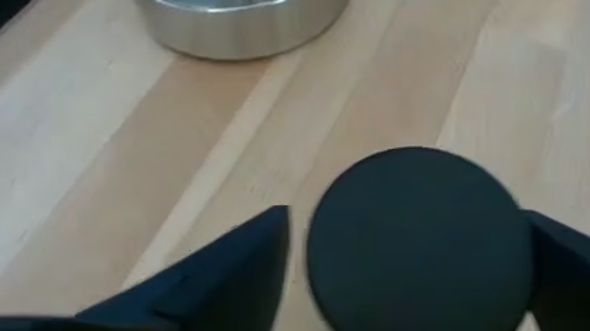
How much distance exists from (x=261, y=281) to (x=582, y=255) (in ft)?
0.185

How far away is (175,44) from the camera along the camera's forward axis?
0.812 ft

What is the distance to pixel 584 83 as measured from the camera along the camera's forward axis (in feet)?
0.724

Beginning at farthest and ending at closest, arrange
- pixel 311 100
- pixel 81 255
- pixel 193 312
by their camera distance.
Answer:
pixel 311 100 → pixel 81 255 → pixel 193 312

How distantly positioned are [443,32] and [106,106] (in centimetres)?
17.8

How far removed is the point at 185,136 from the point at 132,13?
9.2 centimetres

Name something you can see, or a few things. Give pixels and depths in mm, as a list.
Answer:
- black cap (418,260): 88 mm

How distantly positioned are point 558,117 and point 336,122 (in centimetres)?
10.9

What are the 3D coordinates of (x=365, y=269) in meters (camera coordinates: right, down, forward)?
(0.014, 0.020, 0.089)

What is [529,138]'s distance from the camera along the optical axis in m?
0.210

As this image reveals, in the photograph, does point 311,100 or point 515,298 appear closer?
point 515,298

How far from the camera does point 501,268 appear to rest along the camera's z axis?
0.086m

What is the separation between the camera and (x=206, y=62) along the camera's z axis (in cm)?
25.1

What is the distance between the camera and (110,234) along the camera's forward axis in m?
0.212

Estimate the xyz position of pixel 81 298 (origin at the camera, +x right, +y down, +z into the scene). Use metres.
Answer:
(-0.084, 0.053, 0.200)

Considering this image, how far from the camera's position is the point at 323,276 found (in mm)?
89

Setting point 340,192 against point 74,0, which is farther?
point 74,0

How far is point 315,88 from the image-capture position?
0.775 feet
